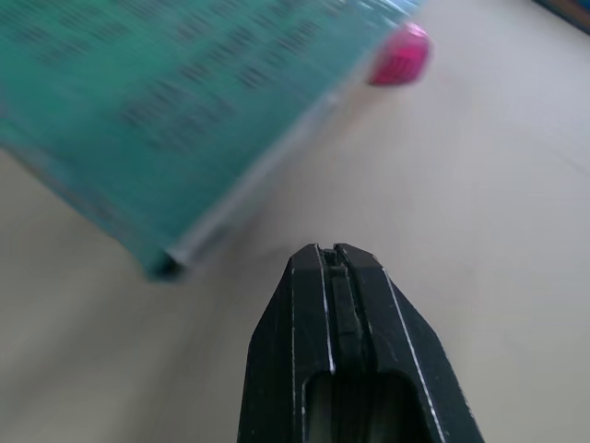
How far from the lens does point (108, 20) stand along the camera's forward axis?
94 mm

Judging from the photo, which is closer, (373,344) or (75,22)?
(373,344)

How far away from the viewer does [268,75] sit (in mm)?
95

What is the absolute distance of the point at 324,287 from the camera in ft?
0.22

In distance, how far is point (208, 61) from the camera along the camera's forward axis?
3.67 inches

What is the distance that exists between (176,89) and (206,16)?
3.0 cm

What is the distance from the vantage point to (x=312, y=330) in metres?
0.06

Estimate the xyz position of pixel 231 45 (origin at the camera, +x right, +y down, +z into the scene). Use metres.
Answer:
(-0.016, -0.047, 0.097)

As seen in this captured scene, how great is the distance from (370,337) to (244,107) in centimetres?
6.0

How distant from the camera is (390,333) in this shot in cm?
6.2

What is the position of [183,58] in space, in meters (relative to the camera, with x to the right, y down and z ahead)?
(-0.027, -0.041, 0.092)

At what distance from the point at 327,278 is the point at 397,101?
105mm

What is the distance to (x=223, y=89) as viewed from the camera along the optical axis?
90mm

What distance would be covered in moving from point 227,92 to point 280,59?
2.0 cm

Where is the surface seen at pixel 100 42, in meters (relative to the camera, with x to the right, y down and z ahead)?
(-0.048, -0.045, 0.090)

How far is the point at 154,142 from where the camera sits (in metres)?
0.08

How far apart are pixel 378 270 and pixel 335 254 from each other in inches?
0.44

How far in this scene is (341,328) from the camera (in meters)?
0.06

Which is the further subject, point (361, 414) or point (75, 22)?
point (75, 22)
